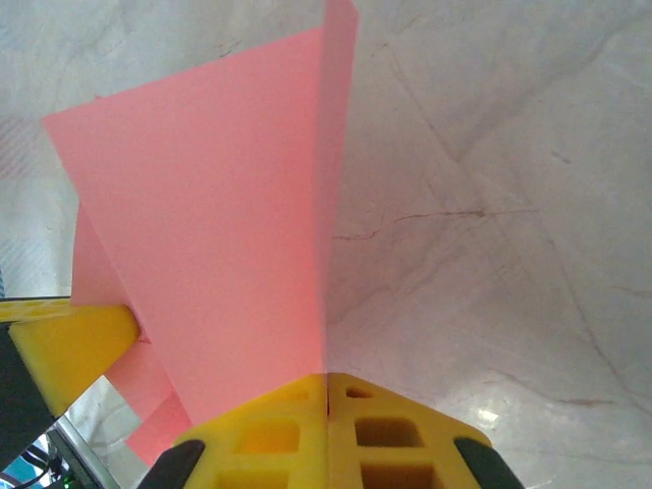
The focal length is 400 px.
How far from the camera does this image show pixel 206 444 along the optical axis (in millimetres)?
62

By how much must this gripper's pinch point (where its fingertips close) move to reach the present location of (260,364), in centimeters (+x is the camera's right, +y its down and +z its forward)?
(-2.5, 1.1, 6.2)

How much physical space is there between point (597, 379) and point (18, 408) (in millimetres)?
170

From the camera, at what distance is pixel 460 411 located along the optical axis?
0.123m

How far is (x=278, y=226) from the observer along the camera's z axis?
14.7cm

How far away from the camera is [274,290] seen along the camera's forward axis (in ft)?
0.495

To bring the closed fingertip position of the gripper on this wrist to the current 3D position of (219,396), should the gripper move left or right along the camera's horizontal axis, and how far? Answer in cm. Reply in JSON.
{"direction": "left", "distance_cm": 4.3}

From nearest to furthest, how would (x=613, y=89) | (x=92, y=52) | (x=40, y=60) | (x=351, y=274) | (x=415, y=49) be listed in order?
(x=613, y=89), (x=415, y=49), (x=351, y=274), (x=92, y=52), (x=40, y=60)

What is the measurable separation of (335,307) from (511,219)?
70mm

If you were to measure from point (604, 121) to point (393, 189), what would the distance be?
0.185ft

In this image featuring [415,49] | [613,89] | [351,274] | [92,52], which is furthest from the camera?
[92,52]

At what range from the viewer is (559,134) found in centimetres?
9.5

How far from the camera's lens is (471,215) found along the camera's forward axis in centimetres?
11.1

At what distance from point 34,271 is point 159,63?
1.102 feet

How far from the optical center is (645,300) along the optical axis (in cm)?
8.9

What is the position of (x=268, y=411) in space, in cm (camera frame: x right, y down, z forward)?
(-1.0, 3.0, 7.3)

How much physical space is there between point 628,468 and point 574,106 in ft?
0.286

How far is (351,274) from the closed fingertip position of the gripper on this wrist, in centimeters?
5.6

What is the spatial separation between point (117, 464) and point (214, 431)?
1.148 feet

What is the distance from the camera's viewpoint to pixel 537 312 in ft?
0.341

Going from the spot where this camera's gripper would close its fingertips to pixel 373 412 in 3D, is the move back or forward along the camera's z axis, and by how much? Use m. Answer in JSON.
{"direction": "back", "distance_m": 0.021}

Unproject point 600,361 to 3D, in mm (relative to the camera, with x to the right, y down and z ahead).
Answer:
(68, 28, 96)

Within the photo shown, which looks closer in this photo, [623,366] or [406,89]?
[623,366]

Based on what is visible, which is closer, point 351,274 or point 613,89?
point 613,89

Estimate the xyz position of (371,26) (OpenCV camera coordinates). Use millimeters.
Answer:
(15, -67, 122)

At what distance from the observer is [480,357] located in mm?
116

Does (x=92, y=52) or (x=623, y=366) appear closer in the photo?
(x=623, y=366)
